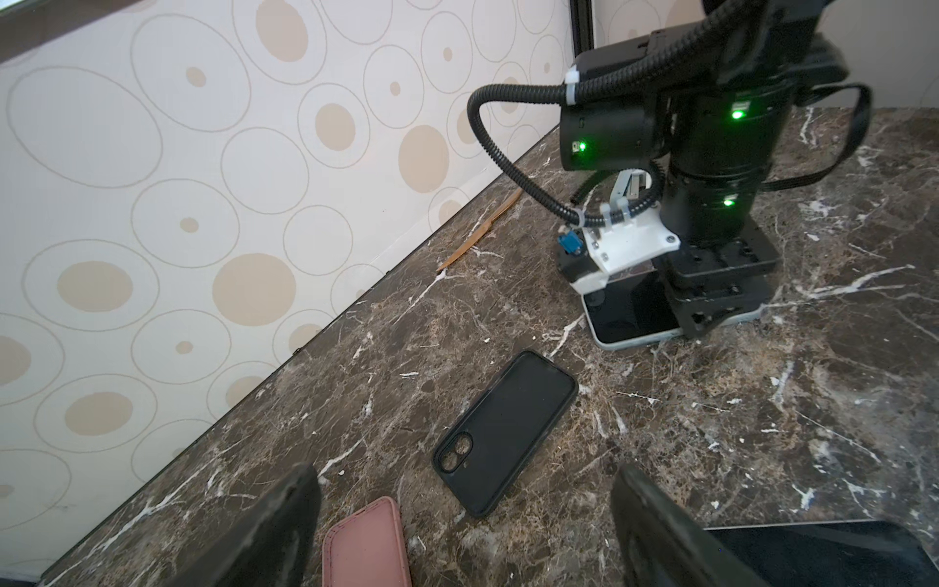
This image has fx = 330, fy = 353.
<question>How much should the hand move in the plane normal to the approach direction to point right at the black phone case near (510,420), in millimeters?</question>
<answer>Move 47 millimeters right and 161 millimeters down.</answer>
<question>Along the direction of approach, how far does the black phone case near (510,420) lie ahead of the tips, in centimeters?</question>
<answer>Close to 17.3 centimeters.</answer>
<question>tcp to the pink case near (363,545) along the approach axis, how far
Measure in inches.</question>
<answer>The pink case near (363,545) is 4.3 inches ahead.</answer>
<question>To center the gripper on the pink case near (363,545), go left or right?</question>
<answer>Left, no doubt.</answer>
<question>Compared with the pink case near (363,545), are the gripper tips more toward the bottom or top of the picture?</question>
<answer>The gripper tips are closer to the top edge than the pink case near (363,545).</answer>
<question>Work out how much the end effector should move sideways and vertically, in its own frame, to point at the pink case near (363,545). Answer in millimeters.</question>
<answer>It's 89 millimeters left and 233 millimeters down in the gripper's frame.</answer>
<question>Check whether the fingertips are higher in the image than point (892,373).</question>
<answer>No.</answer>
